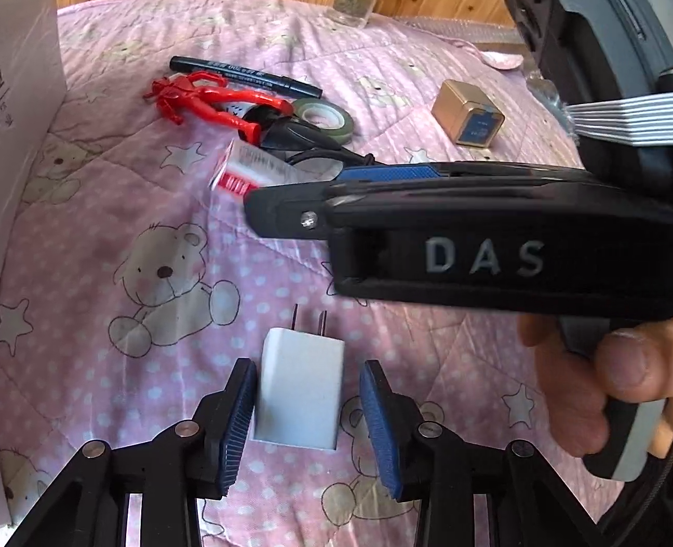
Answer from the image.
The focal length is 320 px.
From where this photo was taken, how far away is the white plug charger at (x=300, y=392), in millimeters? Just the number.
106
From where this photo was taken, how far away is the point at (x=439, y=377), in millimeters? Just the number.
147
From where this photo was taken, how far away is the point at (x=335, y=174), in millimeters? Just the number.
187
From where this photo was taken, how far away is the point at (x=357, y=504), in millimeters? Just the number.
106
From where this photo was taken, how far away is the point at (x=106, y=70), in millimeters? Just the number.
190
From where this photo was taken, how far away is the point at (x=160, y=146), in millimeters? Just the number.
162
